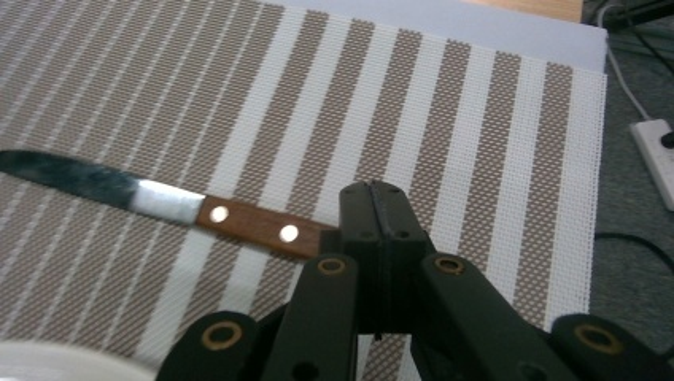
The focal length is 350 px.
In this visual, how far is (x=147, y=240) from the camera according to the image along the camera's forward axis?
135 mm

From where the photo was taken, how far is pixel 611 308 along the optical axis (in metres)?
0.72

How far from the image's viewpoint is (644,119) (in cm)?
83.2

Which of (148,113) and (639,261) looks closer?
(148,113)

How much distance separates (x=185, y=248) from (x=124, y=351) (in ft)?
0.13

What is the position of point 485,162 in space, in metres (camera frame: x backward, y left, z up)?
(-0.139, -0.060, 0.011)

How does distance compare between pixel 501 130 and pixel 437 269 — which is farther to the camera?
pixel 501 130

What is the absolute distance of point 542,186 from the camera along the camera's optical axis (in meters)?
0.14

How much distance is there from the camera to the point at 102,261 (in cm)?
13.3

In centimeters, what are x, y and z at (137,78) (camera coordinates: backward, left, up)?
(-15.9, 9.2, 5.2)

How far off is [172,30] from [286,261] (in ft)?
0.41

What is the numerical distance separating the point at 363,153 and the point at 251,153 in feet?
0.15

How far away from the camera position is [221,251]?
0.13 m

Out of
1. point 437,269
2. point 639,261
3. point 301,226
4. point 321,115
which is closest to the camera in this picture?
point 437,269

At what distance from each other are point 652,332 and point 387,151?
895 millimetres

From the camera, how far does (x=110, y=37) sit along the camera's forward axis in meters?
0.17

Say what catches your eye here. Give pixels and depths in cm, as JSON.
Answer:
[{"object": "striped placemat", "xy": [445, 119], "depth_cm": 14.6}]

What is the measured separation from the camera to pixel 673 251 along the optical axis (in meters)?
0.75
